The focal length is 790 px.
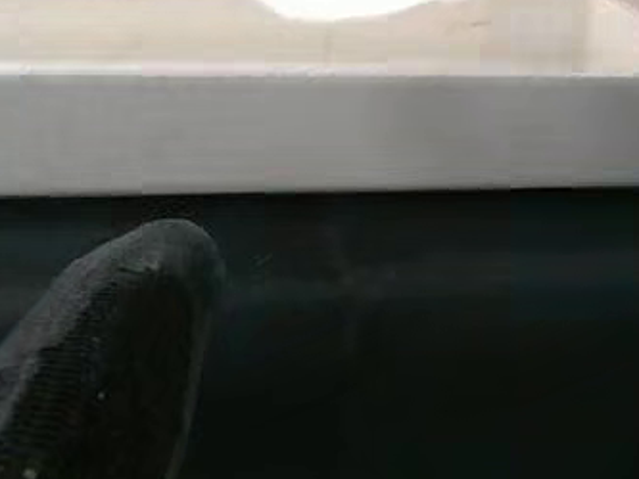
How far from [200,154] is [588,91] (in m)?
0.091

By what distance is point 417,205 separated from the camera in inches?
7.67

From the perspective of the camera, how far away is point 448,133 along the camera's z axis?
18.2 centimetres

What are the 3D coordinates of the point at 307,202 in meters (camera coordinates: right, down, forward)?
(-0.003, -0.009, 0.194)

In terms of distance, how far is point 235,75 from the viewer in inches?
6.67

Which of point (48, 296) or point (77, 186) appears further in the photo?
point (77, 186)

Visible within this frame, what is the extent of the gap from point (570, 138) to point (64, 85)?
0.379 feet

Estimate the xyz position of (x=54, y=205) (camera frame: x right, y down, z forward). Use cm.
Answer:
(-6.2, -0.8, 19.2)

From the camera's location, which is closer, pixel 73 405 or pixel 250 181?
pixel 73 405

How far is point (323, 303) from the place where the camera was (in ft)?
0.592

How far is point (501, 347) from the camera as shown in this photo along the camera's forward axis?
0.178 meters

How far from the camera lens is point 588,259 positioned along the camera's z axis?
0.184 metres

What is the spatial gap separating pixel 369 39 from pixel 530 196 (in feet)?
0.198

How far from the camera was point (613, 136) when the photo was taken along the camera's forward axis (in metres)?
0.183

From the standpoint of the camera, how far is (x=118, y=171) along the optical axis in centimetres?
18.5

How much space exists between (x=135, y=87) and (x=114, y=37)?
0.127ft

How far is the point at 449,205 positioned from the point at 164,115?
0.237 ft

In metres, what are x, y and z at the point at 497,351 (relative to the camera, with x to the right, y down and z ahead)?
(0.041, 0.026, 0.178)

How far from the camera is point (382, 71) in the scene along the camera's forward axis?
0.172 m

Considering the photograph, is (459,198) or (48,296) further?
(459,198)

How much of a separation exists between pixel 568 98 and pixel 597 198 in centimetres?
3.4
